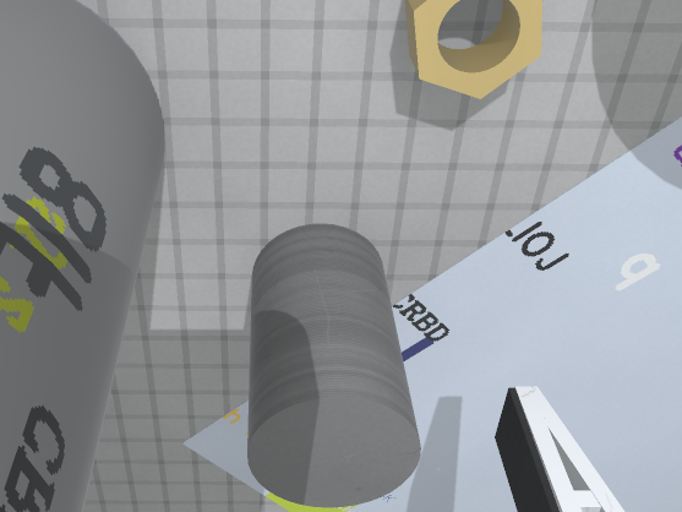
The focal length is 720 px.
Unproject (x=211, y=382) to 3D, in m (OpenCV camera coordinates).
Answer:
(-0.031, 0.030, 0.171)

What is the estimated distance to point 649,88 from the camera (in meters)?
0.14

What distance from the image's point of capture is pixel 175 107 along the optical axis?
12.9 centimetres

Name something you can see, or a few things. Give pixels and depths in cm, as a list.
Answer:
- cylinder (326,372): 11.3 cm
- nut (490,53): 12.3 cm

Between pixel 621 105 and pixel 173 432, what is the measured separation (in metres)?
0.13

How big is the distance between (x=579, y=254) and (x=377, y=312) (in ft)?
0.17

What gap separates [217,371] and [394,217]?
5.8cm

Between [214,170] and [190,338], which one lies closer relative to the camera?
[214,170]

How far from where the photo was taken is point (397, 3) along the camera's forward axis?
0.12 metres

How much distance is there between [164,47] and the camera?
0.401 feet

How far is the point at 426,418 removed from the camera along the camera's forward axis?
18.4cm

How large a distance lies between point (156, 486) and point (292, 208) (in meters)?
0.10

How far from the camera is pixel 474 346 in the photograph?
170 mm

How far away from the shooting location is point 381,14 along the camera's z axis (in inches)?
4.82

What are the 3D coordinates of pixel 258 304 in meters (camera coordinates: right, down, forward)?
(-0.016, 0.009, 0.137)

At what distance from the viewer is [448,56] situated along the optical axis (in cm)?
12.3
